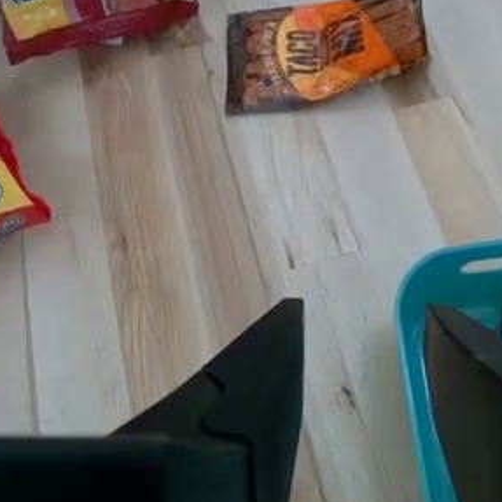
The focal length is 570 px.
In this image, the depth of the teal container located at 474,277 is roughly 25.9 centimeters.
Measured end to end, the brown taco packet located at 310,49 is approximately 12.0 centimeters.
Relative to the camera, the brown taco packet located at 310,49 sits at a depth of 35.0 centimeters.
